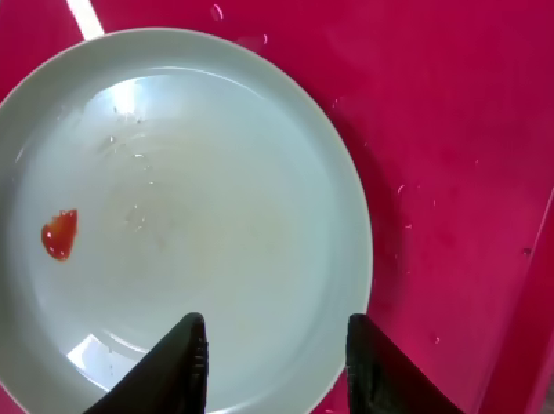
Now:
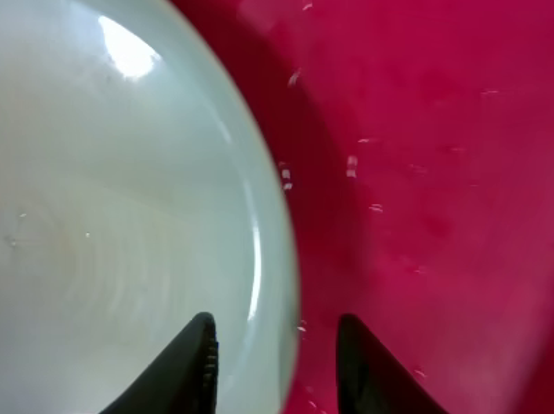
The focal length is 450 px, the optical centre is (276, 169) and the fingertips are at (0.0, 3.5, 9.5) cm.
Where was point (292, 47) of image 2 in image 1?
[365, 129]
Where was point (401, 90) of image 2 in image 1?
[428, 156]
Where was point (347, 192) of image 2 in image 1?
[392, 217]
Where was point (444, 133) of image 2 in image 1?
[451, 182]
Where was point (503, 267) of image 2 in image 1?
[486, 266]
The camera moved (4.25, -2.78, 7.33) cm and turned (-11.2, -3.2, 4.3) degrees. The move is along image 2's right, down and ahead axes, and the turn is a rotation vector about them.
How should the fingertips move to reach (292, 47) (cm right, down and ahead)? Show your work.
Match in image 1: (365, 129)
Lens distortion: small
Without the rotation = (365, 129) rotated by (11.2, 3.2, -4.3) degrees = (389, 28)
Parallax in x = 389 - 292 = 97 px
Pixels from centre = 389 - 276 = 113 px
Depth = (focal length * move right - pixels from centre * move ahead) / parallax = (450 * 4.25 - 113 * 7.33) / 97 = (1912.5 - 828.29) / 97 = 1084.21 / 97 = 11.2 cm
Right of the camera = (x - centre x) * depth / focal length = (292 - 276) * 11.2 / 450 = 0.4 cm
Down from the camera = (y - centre y) * depth / focal length = (47 - 169) * 11.2 / 450 = -3.0 cm
Offset = (right, down, depth) - fingertips = (0.4, -3.0, 11.2) - (0.0, 3.5, 9.5) = (0.4, -6.5, 1.7) cm
Between the fingers? no
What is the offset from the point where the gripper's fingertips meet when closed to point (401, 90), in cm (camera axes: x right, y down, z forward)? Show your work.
Match in image 1: (428, 156)
Lens distortion: small
Without the rotation = (428, 156) rotated by (11.2, 3.2, -4.3) degrees = (456, 52)
Parallax in x = 456 - 401 = 55 px
Pixels from centre = 456 - 276 = 180 px
Depth = (focal length * move right - pixels from centre * move ahead) / parallax = (450 * 4.25 - 180 * 7.33) / 55 = (1912.5 - 1319.4) / 55 = 593.1 / 55 = 10.8 cm
Right of the camera = (x - centre x) * depth / focal length = (401 - 276) * 10.8 / 450 = 3.0 cm
Down from the camera = (y - centre y) * depth / focal length = (90 - 169) * 10.8 / 450 = -1.9 cm
Offset = (right, down, depth) - fingertips = (3.0, -1.9, 10.8) - (0.0, 3.5, 9.5) = (3.0, -5.4, 1.3) cm
Between the fingers? no
